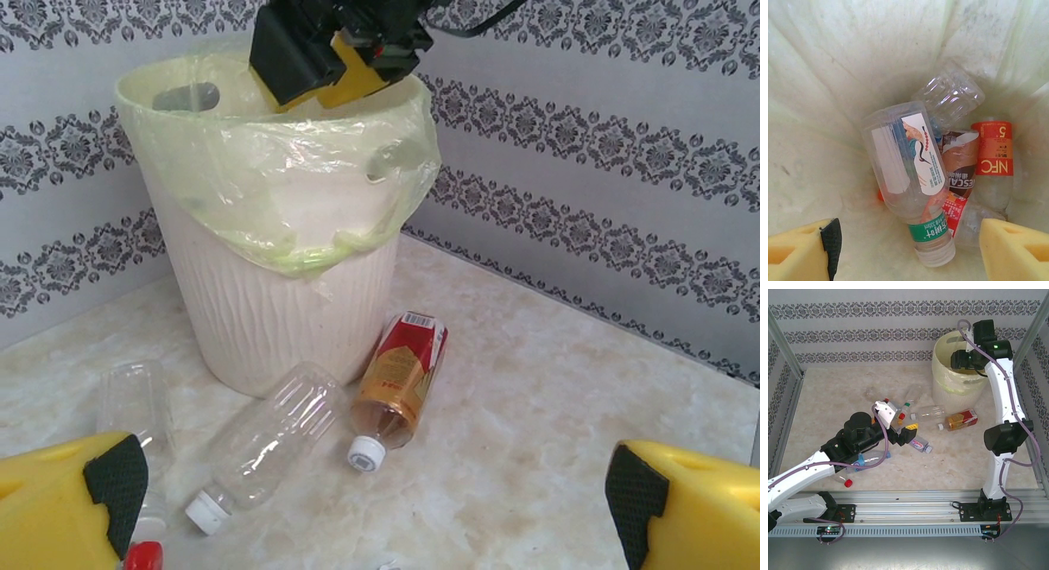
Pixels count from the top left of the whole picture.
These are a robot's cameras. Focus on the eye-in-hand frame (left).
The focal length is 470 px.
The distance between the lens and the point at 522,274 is 773mm.
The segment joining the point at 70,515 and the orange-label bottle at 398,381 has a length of 380mm.
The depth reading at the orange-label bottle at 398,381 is 442mm.
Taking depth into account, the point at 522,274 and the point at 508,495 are 429mm apart.
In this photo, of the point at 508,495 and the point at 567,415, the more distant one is the point at 567,415.
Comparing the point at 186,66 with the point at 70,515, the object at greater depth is the point at 186,66.
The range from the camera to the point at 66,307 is 578mm.
